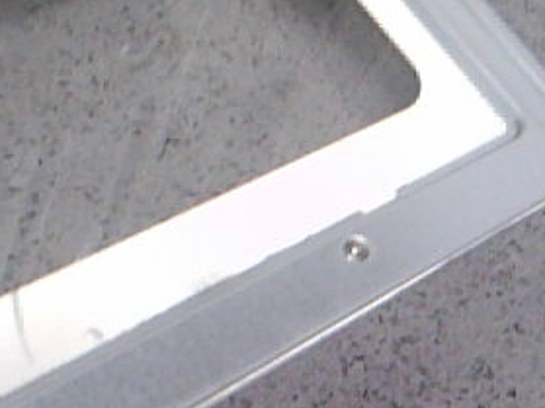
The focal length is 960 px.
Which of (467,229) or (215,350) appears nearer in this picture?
(215,350)

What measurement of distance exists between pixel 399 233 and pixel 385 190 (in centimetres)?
1.2

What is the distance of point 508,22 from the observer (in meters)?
0.33

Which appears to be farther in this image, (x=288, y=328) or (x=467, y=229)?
(x=467, y=229)

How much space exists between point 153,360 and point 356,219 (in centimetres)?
5.9

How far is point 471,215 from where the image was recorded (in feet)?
0.76

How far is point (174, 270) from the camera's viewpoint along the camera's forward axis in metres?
0.21

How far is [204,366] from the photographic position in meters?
0.20

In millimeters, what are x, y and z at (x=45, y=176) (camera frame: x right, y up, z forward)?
(-59, 7, 250)

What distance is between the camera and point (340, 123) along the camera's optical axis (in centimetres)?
26.6

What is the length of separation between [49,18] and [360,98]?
9.3 centimetres

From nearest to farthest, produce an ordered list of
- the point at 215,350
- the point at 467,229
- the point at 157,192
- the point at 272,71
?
the point at 215,350, the point at 467,229, the point at 157,192, the point at 272,71

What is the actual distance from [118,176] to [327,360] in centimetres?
7.3

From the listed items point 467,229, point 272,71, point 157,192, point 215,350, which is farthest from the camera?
point 272,71

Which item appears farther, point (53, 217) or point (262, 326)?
point (53, 217)

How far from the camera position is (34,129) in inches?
10.10

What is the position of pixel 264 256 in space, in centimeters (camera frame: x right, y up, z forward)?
(-0.2, -1.2, 21.4)

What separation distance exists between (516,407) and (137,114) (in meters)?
0.13

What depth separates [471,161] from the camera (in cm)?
24.2

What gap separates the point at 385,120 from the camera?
0.804 ft

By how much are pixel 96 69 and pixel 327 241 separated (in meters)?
0.09

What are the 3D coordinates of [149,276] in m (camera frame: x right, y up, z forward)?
(-0.027, -0.016, 0.207)

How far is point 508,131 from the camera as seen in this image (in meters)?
0.25
